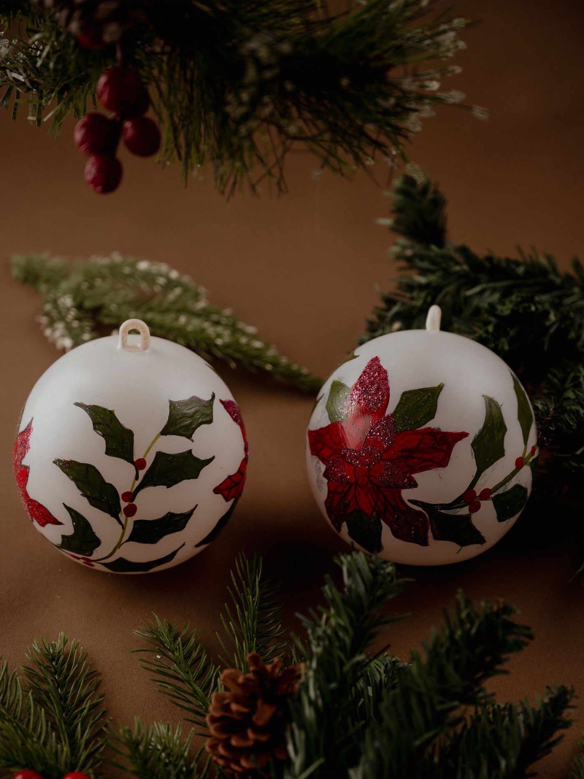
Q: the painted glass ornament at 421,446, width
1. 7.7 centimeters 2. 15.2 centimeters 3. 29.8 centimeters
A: 1.
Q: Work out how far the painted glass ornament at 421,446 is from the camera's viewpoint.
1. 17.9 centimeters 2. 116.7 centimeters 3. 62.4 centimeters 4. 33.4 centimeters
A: 4.
